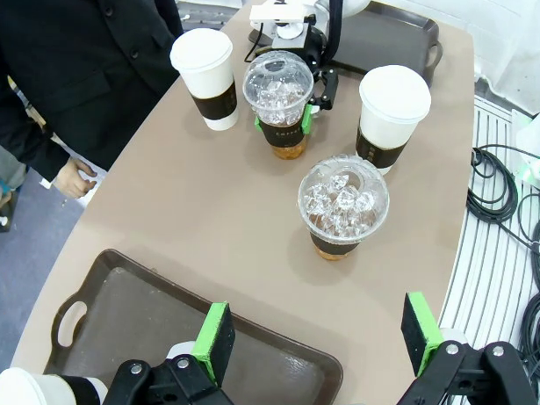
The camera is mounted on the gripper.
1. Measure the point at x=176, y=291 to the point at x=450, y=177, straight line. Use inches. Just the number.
18.3
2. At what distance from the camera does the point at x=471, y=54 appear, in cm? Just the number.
59.9
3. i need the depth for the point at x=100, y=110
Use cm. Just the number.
55.5
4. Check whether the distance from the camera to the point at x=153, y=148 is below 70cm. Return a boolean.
True
